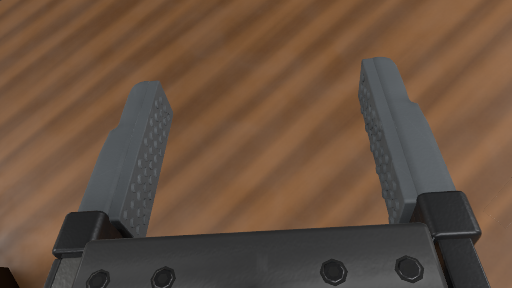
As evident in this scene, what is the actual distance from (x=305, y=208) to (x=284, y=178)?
40mm

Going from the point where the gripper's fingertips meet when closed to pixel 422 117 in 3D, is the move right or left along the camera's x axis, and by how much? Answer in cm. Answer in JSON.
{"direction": "right", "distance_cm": 4.4}

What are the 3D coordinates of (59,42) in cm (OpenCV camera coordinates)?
(-28.8, -14.9, 52.9)

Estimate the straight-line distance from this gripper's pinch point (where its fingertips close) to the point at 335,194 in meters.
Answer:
0.278

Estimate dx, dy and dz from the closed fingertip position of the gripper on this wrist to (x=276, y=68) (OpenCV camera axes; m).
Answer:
(0.024, -0.075, 0.326)

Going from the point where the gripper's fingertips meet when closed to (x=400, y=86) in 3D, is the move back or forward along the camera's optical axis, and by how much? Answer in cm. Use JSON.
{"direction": "back", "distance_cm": 2.2}

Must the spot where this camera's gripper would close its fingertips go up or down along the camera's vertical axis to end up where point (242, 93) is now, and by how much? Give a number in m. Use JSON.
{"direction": "up", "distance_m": 0.043}

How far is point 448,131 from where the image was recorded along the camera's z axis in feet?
1.283

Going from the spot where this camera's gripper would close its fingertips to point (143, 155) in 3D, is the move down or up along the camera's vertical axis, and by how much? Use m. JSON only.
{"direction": "down", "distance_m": 0.024}

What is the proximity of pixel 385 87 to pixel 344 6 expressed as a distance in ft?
1.347

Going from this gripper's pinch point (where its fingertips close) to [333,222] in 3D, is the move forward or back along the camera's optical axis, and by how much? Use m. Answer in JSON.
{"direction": "forward", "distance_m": 0.245}

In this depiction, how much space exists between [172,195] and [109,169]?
32.0 centimetres

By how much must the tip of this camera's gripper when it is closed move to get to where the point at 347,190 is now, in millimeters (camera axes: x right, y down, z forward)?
(96, 70, 255)

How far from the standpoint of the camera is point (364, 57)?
442mm

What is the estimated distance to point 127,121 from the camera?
0.371ft

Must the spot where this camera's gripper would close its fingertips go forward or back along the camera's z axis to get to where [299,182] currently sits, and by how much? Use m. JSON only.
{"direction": "forward", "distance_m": 0.266}

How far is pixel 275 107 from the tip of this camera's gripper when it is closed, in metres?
0.307

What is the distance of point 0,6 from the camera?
57.9 centimetres

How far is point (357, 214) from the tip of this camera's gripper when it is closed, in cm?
28.1

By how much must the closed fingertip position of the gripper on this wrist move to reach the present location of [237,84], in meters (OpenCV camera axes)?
(-0.025, -0.055, 0.326)
